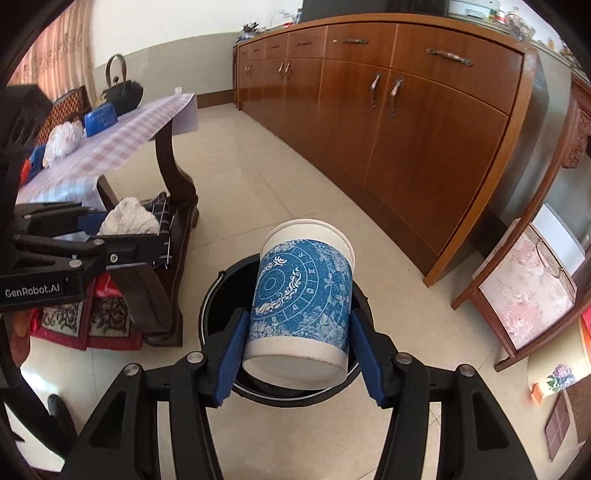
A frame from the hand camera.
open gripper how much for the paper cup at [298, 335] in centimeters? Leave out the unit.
5.2
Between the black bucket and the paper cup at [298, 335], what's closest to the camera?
paper cup
